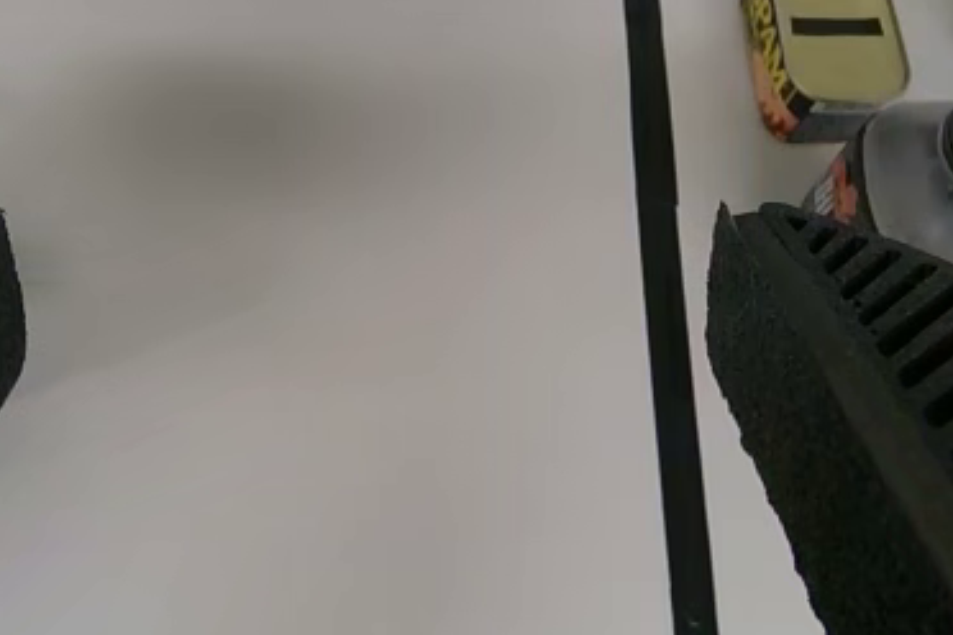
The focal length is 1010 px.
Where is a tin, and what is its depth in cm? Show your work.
Position in the image: (821, 16)
Edge pixels: (749, 42), (895, 17)
Size in pixels = sqrt((895 - 749)^2 + (42 - 17)^2) = 148 px
Physical size ≈ 6.7 cm
Distance from the camera = focal length * physical size / size in pixels = 1010 * 6.7 / 148 = 45.7 cm
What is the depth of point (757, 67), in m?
0.500
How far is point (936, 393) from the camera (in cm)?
8.1
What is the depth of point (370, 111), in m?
0.497
